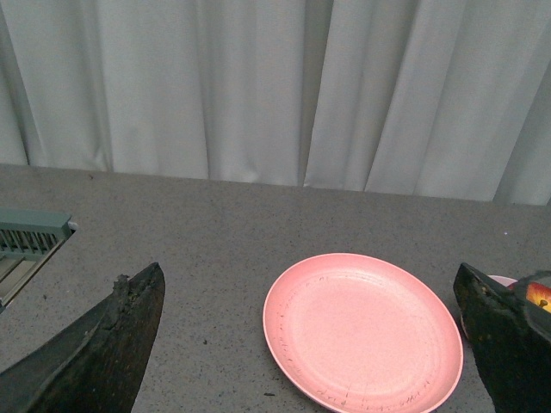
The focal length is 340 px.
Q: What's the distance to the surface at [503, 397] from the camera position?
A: It's 8.0cm away.
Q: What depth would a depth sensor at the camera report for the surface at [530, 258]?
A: 56.1cm or so.
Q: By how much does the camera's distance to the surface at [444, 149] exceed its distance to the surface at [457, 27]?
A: Around 11.8cm deeper.
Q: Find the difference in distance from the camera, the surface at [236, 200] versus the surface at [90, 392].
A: Close to 59.0cm.
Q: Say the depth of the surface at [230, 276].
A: I'd estimate 48.7cm.
